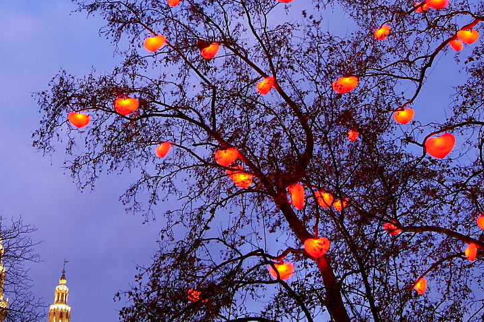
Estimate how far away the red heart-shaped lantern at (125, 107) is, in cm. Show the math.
Endpoints: (113, 105), (139, 105)
Actual size ≈ 32.3 cm
Size in pixels = 139 − 113 = 26 px
Focal length ≈ 620 px
Distance = focal length × actual size / size in pixels = 620 × 32.3 / 26 = 770.2 cm
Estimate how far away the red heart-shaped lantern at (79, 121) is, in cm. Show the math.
Endpoints: (67, 119), (90, 119)
Actual size ≈ 30.0 cm
Size in pixels = 90 − 67 = 23 px
Distance = focal length × actual size / size in pixels = 620 × 30.0 / 23 = 808.7 cm
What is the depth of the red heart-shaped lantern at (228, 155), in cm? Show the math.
Endpoints: (214, 155), (239, 155)
Actual size ≈ 29.9 cm
Size in pixels = 239 − 214 = 25 px
Distance = focal length × actual size / size in pixels = 620 × 29.9 / 25 = 741.5 cm
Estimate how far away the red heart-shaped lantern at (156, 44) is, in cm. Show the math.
Endpoints: (143, 47), (166, 40)
Actual size ≈ 30.2 cm
Size in pixels = √((166 − 143)² + (47 − 40)²) = 24 px
Distance = focal length × actual size / size in pixels = 620 × 30.2 / 24 = 780.2 cm
